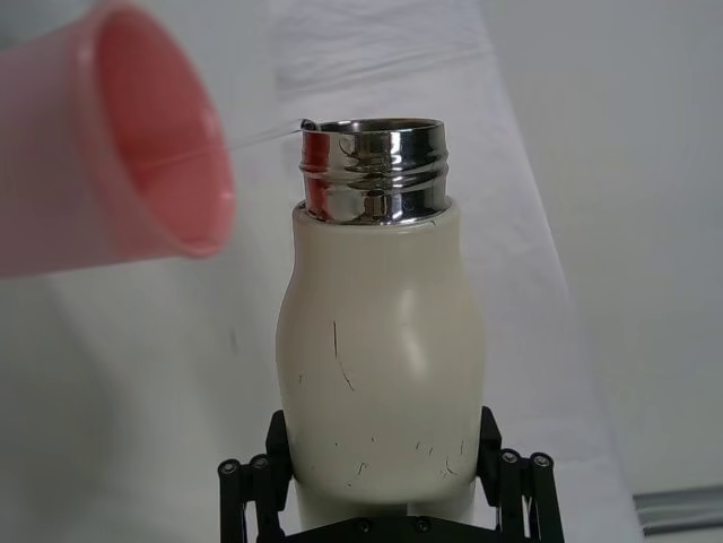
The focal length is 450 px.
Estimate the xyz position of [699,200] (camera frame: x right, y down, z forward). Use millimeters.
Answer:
(465, -108, 612)

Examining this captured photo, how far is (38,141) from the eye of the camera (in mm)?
89

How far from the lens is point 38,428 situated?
15.7 centimetres

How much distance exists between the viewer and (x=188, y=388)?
0.253 metres

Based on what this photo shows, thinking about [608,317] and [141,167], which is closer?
[141,167]

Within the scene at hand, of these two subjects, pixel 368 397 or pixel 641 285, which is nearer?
pixel 368 397

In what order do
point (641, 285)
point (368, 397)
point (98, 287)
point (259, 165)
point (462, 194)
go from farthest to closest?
point (641, 285) → point (462, 194) → point (259, 165) → point (98, 287) → point (368, 397)

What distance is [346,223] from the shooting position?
118 millimetres

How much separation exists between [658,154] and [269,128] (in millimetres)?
529

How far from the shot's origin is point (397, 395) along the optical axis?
0.420 ft

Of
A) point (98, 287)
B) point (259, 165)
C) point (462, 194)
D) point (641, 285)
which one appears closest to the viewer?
point (98, 287)

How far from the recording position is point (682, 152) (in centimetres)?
61.3

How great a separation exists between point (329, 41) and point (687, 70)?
513mm

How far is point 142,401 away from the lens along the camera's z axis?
0.213 metres

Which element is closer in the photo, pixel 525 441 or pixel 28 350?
pixel 28 350

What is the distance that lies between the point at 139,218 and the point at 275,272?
345mm

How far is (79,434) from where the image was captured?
173 millimetres

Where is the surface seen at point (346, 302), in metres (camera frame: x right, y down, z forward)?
(-0.005, 0.007, 0.124)

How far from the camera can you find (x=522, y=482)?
146mm

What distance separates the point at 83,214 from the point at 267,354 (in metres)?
0.292

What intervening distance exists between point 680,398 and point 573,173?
34.8 cm

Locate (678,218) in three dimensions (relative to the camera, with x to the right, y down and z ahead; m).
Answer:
(0.437, -0.084, 0.615)
